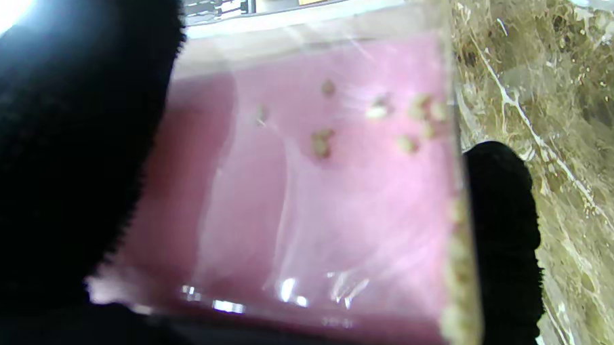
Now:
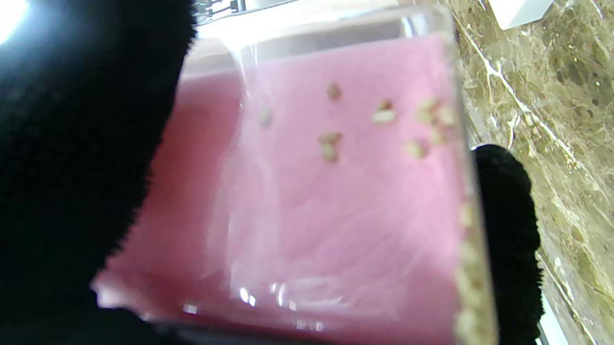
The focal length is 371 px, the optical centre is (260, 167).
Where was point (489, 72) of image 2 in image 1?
[505, 101]
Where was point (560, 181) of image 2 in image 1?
[573, 225]
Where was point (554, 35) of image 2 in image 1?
[583, 69]
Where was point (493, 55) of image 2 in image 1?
[511, 83]
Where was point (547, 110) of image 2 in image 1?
[567, 148]
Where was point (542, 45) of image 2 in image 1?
[569, 79]
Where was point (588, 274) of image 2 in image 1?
[596, 327]
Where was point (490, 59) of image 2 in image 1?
[508, 87]
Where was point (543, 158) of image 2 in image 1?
[557, 198]
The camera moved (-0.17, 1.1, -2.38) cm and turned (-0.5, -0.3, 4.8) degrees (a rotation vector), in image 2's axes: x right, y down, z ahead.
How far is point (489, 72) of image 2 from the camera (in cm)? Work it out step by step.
Same point in image 1: (505, 101)
Lens distortion: small
With the camera's turn undone = (505, 101) rotated by (0.5, 0.3, -4.8) degrees = (502, 77)
Disparity in x = 502 - 489 = 13 px
Pixels from centre = 502 - 260 = 242 px
Depth = (focal length * move right - pixels from centre * move ahead) / disparity = (371 * (-0.17) - 242 * (-2.38)) / 13 = (-63.07 - (-575.96)) / 13 = 512.89 / 13 = 39.5 cm
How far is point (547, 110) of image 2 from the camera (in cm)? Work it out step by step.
Same point in image 1: (567, 148)
Lens distortion: small
With the camera's turn undone = (567, 148) rotated by (0.5, 0.3, -4.8) degrees = (568, 119)
Disparity in x = 568 - 547 = 21 px
Pixels from centre = 568 - 260 = 308 px
Depth = (focal length * move right - pixels from centre * move ahead) / disparity = (371 * (-0.17) - 308 * (-2.38)) / 21 = (-63.07 - (-733.04)) / 21 = 669.97 / 21 = 31.9 cm
